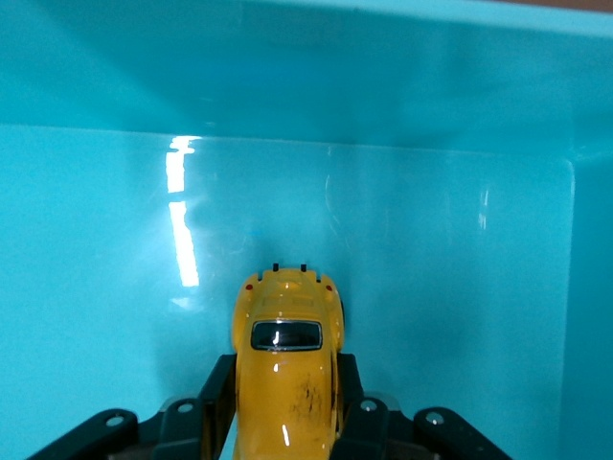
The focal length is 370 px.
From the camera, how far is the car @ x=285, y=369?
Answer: Approximately 5.1 inches.
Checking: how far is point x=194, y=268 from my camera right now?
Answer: Somewhere near 6.9 inches.
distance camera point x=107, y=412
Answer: Approximately 4.4 inches.
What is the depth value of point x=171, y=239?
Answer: 6.8 inches, roughly.
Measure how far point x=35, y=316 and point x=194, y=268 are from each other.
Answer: Close to 2.9 inches.
